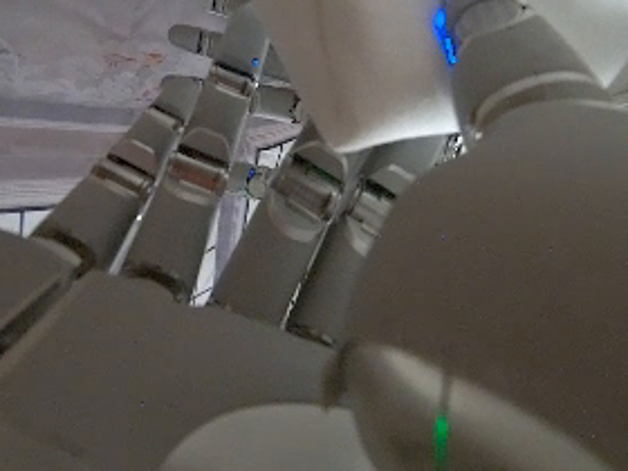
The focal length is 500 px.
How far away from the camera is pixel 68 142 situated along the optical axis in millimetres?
577

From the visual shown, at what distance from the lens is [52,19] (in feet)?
1.704

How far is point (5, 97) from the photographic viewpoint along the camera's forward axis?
496 mm

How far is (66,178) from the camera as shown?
58.7cm

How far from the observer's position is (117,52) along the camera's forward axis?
608mm

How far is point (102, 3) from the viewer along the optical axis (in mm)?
570
